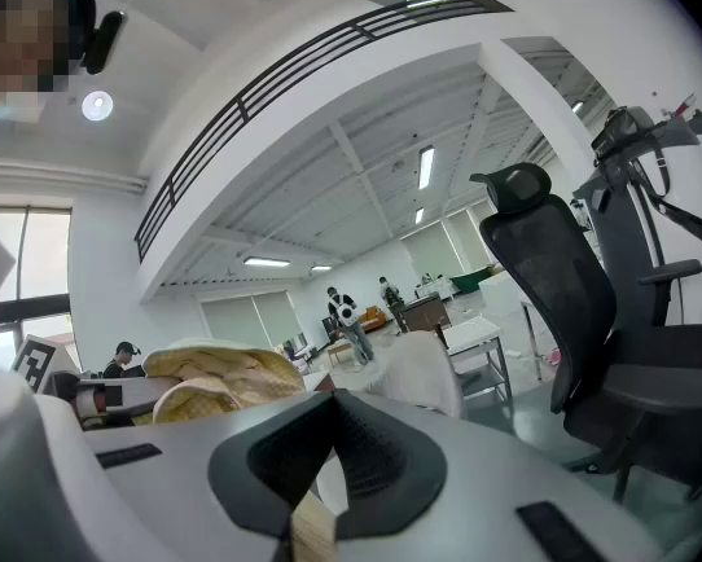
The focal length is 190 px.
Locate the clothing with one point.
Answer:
(211, 377)

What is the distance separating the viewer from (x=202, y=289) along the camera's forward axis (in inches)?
138.51

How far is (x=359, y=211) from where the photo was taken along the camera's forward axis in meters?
3.895

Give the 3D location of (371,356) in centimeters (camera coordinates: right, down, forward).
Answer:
(40.7, 148.1, 367.7)

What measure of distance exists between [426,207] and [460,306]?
9.026 feet

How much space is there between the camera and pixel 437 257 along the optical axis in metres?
5.438

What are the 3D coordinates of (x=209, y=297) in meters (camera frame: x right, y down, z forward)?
(-3.061, 0.323, 3.622)

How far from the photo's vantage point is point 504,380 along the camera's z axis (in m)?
0.973

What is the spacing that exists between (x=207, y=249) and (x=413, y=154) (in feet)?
11.432

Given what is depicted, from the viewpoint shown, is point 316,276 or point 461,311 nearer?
point 461,311

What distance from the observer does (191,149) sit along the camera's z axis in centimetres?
184.5

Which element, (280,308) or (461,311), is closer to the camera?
(461,311)

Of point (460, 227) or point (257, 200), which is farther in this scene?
point (460, 227)

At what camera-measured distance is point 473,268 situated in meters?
5.198

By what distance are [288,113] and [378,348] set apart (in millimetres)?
4236

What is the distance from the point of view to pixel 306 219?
129.03 inches

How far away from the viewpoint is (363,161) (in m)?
2.475

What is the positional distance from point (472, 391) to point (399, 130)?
2.779 m
